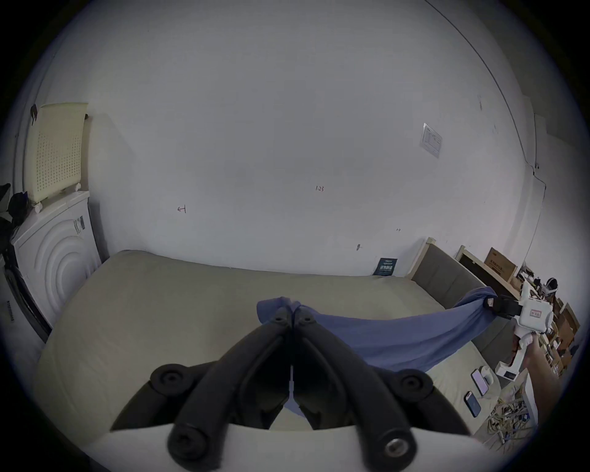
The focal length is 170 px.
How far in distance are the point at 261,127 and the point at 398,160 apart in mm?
733

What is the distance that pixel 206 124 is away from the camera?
22.84 inches

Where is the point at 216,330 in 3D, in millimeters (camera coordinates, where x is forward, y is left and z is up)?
(510, 275, -326)

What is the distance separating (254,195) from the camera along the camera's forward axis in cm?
75.8

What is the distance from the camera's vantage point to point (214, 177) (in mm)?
689

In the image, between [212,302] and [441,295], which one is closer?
[212,302]

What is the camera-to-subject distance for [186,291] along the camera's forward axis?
619 millimetres

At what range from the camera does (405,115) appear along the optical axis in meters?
0.688

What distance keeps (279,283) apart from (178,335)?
0.517 meters

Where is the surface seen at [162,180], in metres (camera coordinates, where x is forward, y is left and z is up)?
(0.637, 0.625, 0.263)

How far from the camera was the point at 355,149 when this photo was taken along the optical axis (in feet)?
2.438

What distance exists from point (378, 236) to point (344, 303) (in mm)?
465

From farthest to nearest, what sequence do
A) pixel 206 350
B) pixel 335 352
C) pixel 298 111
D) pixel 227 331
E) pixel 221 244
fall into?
1. pixel 221 244
2. pixel 298 111
3. pixel 227 331
4. pixel 206 350
5. pixel 335 352

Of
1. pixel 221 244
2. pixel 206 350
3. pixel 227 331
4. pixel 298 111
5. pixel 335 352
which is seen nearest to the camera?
pixel 335 352

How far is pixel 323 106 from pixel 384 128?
1.134 ft

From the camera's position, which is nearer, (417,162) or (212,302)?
(212,302)

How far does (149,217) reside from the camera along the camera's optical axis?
68.8cm

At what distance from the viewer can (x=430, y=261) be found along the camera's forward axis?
996mm

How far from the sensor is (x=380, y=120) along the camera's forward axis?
2.271ft

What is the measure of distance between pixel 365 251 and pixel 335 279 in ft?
0.846

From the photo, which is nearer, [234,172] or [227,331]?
[227,331]

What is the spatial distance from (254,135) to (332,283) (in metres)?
0.832

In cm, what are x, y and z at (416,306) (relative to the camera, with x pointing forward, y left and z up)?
(81.5, -71.3, -41.5)
